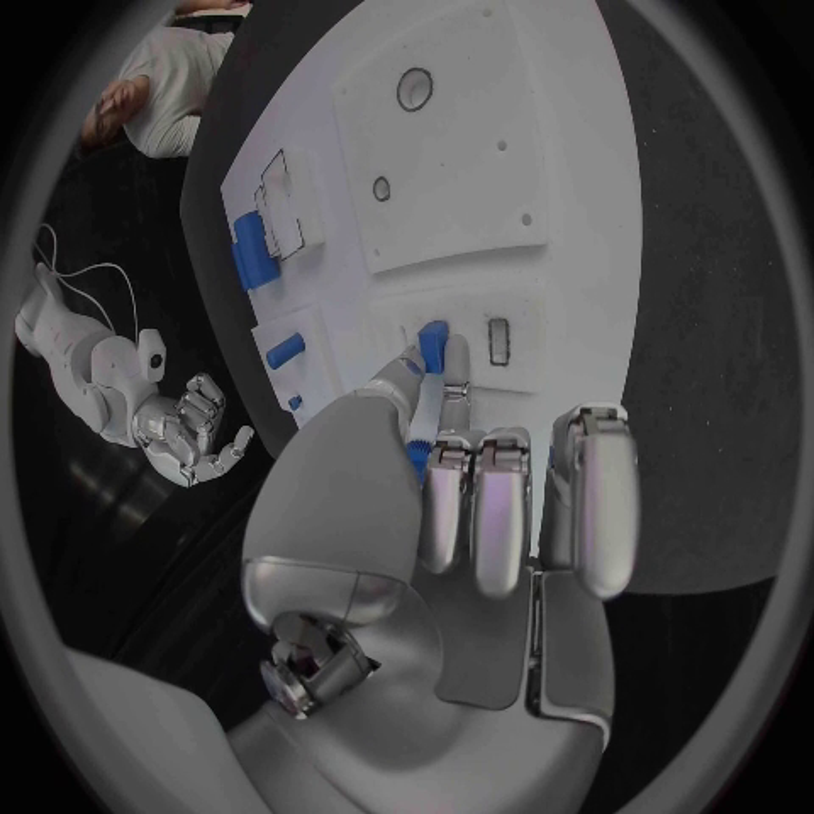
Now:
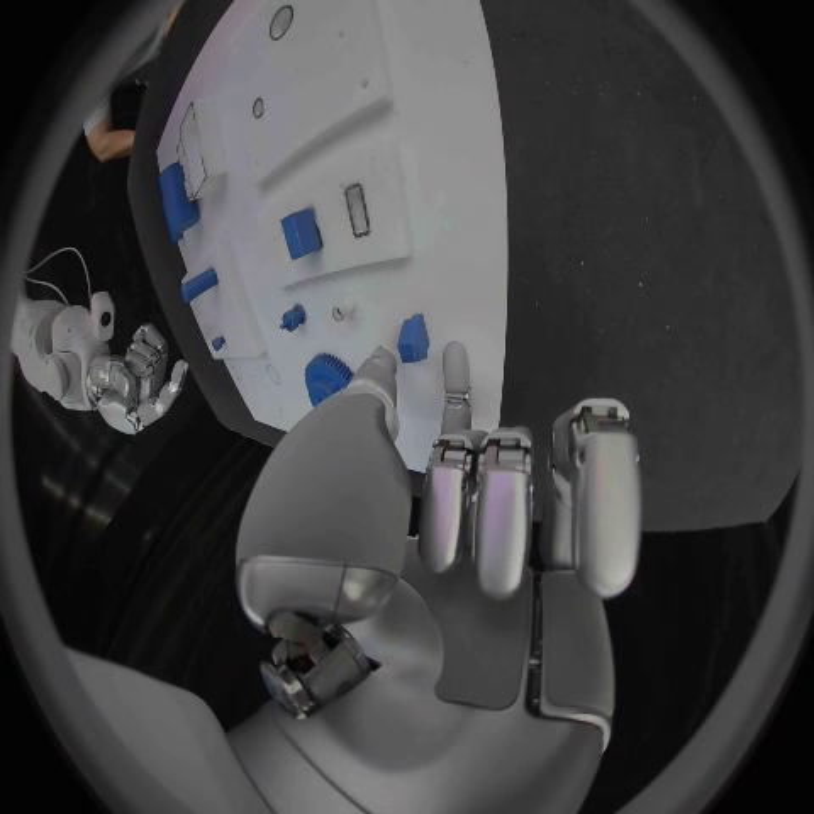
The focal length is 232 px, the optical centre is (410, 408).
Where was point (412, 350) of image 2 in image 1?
moved
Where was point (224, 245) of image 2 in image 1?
[317, 317]
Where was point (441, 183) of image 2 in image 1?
[580, 337]
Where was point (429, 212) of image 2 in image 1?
[565, 359]
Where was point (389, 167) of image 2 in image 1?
[540, 314]
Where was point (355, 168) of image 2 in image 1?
[504, 303]
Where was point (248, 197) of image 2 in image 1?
[353, 277]
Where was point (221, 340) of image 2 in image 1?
[298, 399]
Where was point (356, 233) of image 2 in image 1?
[494, 362]
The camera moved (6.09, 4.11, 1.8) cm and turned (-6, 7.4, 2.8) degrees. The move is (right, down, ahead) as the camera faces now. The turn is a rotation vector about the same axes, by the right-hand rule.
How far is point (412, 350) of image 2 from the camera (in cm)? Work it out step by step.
Same point in image 1: it moved, so can't triangulate
Estimated depth ≈ 12.7 cm
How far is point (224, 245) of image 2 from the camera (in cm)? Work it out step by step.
Same point in image 1: (317, 317)
Lens distortion: too large to triangulate
Estimated depth ≈ 15.0 cm
